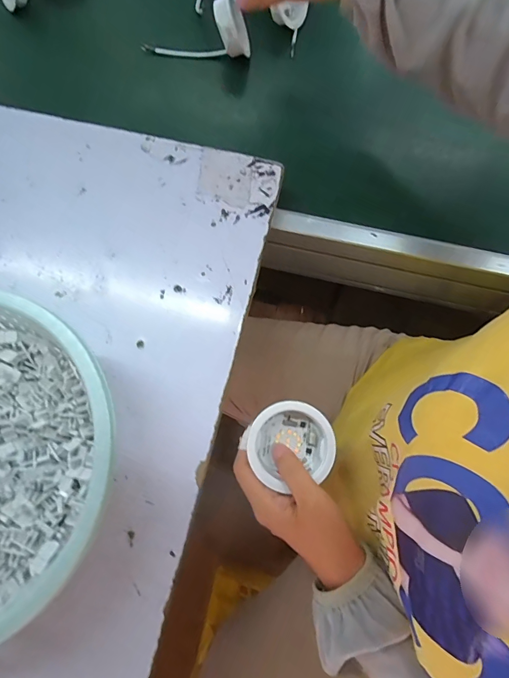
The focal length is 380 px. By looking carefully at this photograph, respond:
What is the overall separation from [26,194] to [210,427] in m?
0.326

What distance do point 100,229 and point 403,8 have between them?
1.112 feet

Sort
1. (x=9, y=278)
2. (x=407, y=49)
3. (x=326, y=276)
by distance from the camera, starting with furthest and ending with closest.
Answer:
(x=326, y=276) → (x=9, y=278) → (x=407, y=49)

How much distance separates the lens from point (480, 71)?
0.307 metres

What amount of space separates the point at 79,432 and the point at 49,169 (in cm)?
30.1

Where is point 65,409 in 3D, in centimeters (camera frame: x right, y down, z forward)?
(-15.3, 5.6, 30.3)

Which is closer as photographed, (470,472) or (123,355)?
(470,472)

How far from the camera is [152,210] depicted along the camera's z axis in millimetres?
398

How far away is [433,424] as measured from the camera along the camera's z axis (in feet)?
0.781

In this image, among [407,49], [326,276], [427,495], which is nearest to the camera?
[427,495]

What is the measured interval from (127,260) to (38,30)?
0.467 metres

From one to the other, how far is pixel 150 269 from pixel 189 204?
0.276 feet

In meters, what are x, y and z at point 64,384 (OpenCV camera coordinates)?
(-0.156, 0.037, 0.308)

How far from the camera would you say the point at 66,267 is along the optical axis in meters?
0.384

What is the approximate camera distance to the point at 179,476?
0.349 m

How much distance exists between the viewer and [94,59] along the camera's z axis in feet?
1.979

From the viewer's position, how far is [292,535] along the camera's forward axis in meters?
0.300

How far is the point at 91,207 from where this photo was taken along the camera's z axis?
1.311 feet

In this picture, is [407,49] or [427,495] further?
[407,49]

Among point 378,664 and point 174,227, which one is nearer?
point 378,664

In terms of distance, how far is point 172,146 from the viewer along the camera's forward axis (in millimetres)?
416

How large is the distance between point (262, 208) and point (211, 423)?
22.8 centimetres

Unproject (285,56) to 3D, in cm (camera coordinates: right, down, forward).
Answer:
(4.1, -38.2, 50.0)
